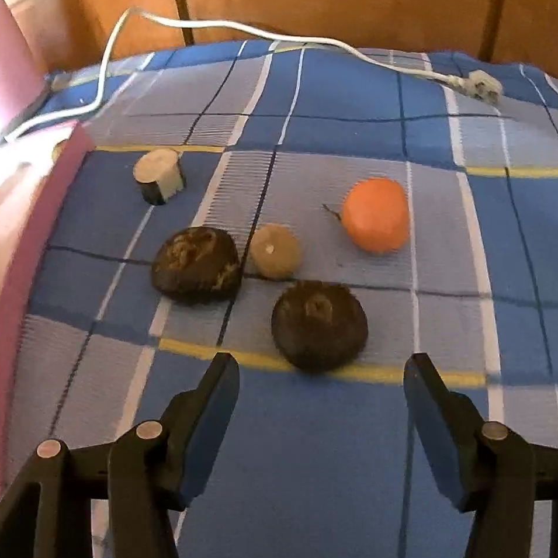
To grasp the orange fruit seen at <375, 210>, what opening width is needed?
(A) 6.7cm (B) 1.9cm (C) 3.6cm
Answer: (C)
Which is nearer to the camera, would you say: the orange fruit seen at <375, 210> or the dark brown round fruit seen at <316, 321>?
(A) the orange fruit (B) the dark brown round fruit
Answer: (B)
Width of the dark brown round fruit seen at <316, 321> please.
(A) 4.0cm (B) 7.1cm
Answer: (A)
